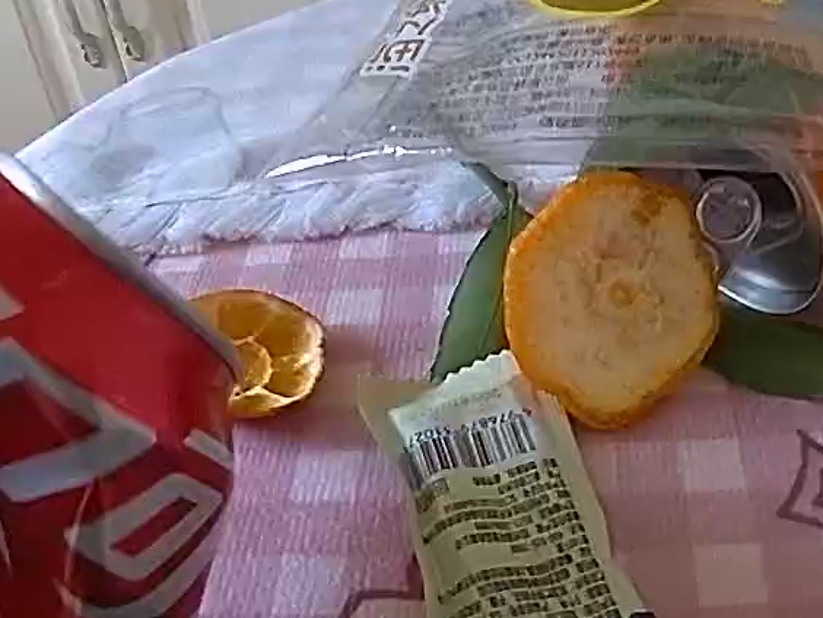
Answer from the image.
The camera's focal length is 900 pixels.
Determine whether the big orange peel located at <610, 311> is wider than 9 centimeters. Nope
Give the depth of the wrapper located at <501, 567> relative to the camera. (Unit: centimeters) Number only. 14.6
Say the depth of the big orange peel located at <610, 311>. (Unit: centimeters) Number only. 16.5
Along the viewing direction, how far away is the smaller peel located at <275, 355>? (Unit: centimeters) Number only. 19.2
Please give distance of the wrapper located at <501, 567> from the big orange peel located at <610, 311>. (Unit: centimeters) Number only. 5.3
